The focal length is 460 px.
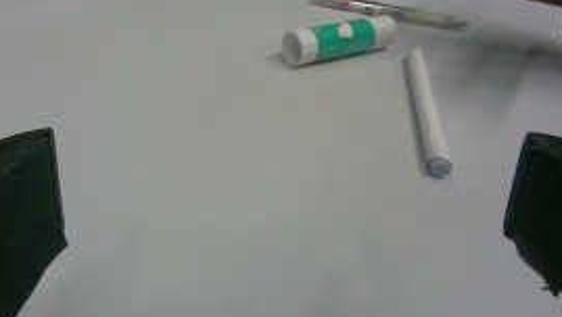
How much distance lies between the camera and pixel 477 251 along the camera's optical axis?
22.2 centimetres

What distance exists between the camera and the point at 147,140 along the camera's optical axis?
0.787ft

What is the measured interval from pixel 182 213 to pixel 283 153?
0.231ft

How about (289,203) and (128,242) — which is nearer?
(128,242)

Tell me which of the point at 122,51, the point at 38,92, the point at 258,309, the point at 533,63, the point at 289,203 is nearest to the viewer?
the point at 258,309

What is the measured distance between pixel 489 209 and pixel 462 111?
0.313 feet

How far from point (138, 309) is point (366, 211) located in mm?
116

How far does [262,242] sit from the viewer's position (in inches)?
7.95

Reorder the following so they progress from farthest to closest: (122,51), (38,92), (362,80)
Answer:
(362,80)
(122,51)
(38,92)

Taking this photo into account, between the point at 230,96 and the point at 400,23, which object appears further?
the point at 400,23

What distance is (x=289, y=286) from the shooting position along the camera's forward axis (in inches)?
7.38

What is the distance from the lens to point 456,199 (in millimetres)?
248

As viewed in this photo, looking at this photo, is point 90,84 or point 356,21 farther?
point 356,21

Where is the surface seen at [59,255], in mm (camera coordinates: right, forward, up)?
(-89, 177, -39)

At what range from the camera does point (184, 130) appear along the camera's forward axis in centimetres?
25.3

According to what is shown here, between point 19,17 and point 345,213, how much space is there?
28.2 centimetres

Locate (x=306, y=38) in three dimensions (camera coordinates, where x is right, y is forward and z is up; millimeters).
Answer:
(17, 317, 84)

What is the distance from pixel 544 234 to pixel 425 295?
0.119 m

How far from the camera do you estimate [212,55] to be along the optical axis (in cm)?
32.4

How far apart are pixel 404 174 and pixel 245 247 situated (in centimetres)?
10.5

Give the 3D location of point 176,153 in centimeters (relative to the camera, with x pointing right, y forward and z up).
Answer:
(-5.5, 23.6, 0.3)

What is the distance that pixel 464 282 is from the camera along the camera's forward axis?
0.206 metres

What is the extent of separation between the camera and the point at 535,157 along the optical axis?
86 millimetres
